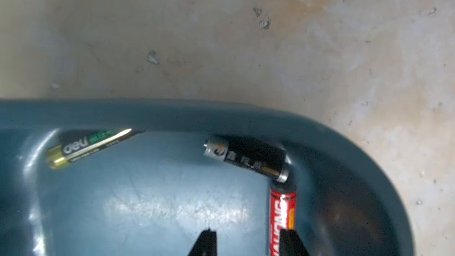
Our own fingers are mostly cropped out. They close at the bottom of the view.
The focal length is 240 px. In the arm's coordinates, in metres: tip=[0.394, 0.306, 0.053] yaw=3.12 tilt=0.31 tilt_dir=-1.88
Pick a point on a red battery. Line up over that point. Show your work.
Red battery: pixel (282, 191)
Where the gripper would land: (240, 199)
Error right in the picture ~ 0.021 m
Error up in the picture ~ 0.007 m
Picture right, in the arm's axes = (cos(yaw), sin(yaw)) = (cos(3.12), sin(3.12)) = (-1.000, 0.022)
Picture up, in the arm's axes = (-sin(yaw), cos(yaw)) = (-0.022, -1.000)
Move = error right * picture right + error up * picture up = 0.021 * (-1.000, 0.022) + 0.007 * (-0.022, -1.000) = (-0.021, -0.007) m
Target = tip + move = (0.394, 0.306) + (-0.021, -0.007) = (0.373, 0.299) m
Length of the move = sqrt((-0.021)**2 + (-0.007)**2) = 0.022 m
Lined up before the move (within 0.02 m)? 0.022 >= 0.02, so no
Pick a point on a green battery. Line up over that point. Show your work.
Green battery: pixel (80, 143)
Where the gripper would land: (240, 199)
Error right in the picture ~ -0.072 m
Error up in the picture ~ 0.032 m
Picture right, in the arm's axes = (cos(yaw), sin(yaw)) = (cos(3.12), sin(3.12)) = (-1.000, 0.022)
Picture up, in the arm's axes = (-sin(yaw), cos(yaw)) = (-0.022, -1.000)
Move = error right * picture right + error up * picture up = -0.072 * (-1.000, 0.022) + 0.032 * (-0.022, -1.000) = (0.071, -0.034) m
Target = tip + move = (0.394, 0.306) + (0.071, -0.034) = (0.465, 0.272) m
Length of the move = sqrt(0.071**2 + (-0.034)**2) = 0.079 m
Lined up before the move (within 0.02 m)? 0.079 >= 0.02, so no
